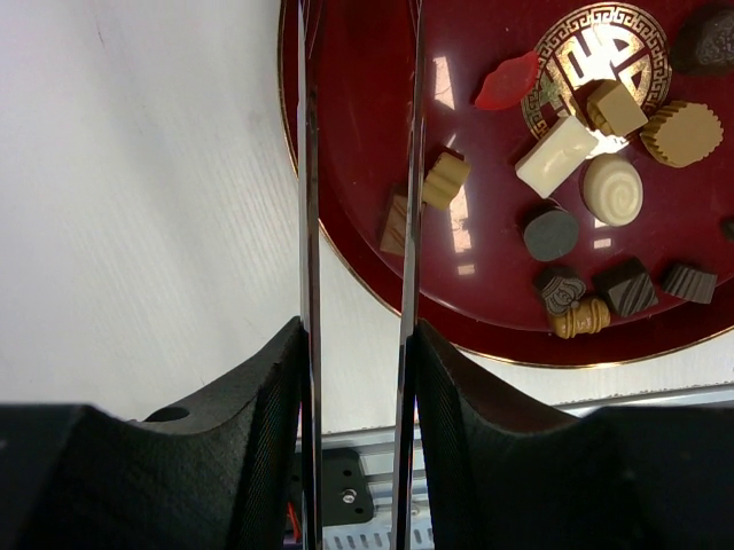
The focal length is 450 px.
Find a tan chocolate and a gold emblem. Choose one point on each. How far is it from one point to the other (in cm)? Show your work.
Tan chocolate: at (684, 132), depth ~ 20.6 cm
Gold emblem: at (608, 40), depth ~ 20.9 cm
Difference in the image plane ~ 5.5 cm
Depth difference = 20.9 - 20.6 = 0.3 cm
Straight-line distance = sqrt(difference in the image plane**2 + depth difference**2) = sqrt(5.5**2 + 0.3**2) = 5.5 cm
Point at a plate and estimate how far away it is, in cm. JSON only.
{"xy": [477, 268], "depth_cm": 26.1}
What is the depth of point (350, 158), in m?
0.240
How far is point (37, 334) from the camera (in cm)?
30.5
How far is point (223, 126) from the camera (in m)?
0.240
